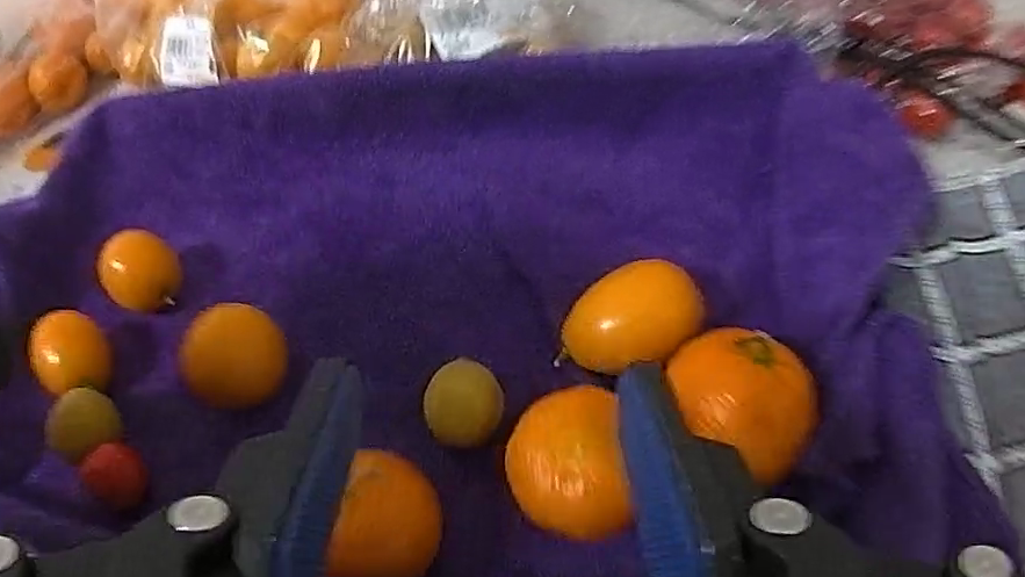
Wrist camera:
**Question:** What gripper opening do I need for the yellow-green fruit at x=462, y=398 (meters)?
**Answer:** ~0.025 meters

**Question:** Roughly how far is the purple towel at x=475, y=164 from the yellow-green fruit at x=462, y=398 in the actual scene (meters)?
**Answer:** ~0.113 meters

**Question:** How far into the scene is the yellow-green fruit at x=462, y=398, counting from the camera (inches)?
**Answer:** ~7.8 inches

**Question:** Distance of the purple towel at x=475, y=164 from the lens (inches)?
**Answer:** ~11.2 inches

